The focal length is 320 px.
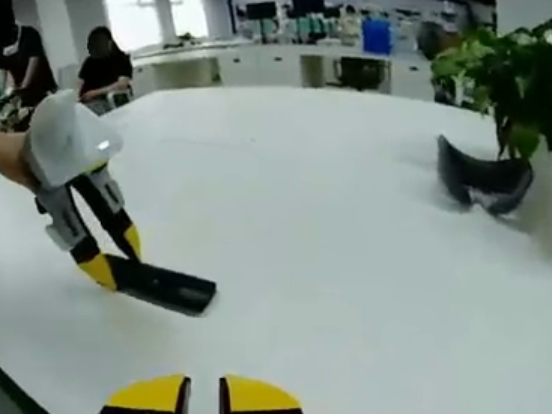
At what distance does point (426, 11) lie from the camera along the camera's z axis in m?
3.966

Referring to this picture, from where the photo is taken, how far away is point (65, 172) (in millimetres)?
213

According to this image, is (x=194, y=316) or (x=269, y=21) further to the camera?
(x=269, y=21)

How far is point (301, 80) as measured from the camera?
2.500 m

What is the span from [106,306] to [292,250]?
0.216 metres

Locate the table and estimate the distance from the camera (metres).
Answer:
(348, 243), 0.375 metres

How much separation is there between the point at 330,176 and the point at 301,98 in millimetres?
543

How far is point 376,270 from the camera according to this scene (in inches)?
13.25

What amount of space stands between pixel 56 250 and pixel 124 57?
2.094 m

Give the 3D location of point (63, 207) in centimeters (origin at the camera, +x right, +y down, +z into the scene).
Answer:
(-19.6, -0.2, 25.0)

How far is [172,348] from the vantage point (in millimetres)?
250

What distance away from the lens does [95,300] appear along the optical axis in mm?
291

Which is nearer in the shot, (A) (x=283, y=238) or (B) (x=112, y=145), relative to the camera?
(B) (x=112, y=145)

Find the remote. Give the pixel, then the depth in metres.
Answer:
[161, 283], 0.300 metres

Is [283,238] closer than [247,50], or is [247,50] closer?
[283,238]

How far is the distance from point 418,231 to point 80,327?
41.7 cm

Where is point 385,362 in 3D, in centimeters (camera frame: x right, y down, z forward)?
(10.1, 12.8, 24.0)

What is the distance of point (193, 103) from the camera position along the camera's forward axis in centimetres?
99.2

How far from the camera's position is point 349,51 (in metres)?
2.503
